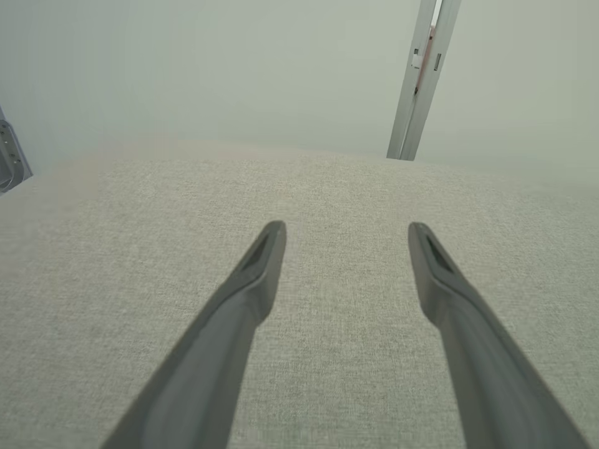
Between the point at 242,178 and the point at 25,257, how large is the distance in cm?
20.3

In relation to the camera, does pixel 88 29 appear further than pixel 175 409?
Yes

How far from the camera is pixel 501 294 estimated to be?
0.767 ft

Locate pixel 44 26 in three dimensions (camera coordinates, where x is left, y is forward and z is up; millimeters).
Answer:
(555, 678, 432)

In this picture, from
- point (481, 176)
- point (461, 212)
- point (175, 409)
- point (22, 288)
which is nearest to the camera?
point (175, 409)

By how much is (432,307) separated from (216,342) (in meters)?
0.056

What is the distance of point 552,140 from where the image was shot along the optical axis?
2.224ft

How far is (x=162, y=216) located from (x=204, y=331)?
26.1 centimetres

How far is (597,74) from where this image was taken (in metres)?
0.577

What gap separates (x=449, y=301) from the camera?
0.241 feet

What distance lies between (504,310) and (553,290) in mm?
62

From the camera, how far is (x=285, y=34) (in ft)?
2.061

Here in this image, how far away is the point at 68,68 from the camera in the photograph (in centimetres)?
73.0

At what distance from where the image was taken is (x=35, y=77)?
0.751 m

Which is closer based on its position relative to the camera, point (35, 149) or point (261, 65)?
point (261, 65)

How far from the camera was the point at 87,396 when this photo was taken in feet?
0.591

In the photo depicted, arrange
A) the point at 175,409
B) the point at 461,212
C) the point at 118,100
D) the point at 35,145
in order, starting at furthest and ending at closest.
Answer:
1. the point at 35,145
2. the point at 118,100
3. the point at 461,212
4. the point at 175,409

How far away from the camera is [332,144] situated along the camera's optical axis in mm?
759

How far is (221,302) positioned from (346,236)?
0.219 meters

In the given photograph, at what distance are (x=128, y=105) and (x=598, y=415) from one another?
0.948 meters

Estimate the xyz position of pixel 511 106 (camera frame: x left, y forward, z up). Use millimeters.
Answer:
(-504, 646, 282)

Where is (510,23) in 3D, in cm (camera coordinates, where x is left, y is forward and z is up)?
(-43.7, 55.1, 42.1)

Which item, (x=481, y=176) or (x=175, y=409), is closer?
(x=175, y=409)
